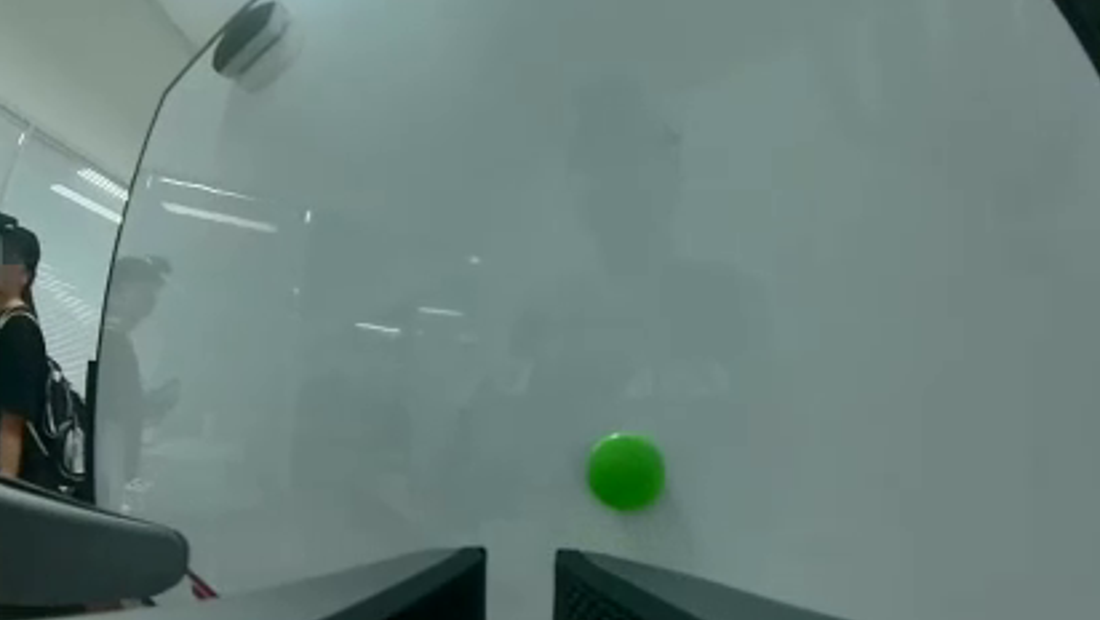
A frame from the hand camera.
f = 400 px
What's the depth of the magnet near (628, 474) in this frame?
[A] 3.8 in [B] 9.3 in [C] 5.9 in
[C]
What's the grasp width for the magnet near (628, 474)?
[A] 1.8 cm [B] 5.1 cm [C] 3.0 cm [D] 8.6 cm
[C]
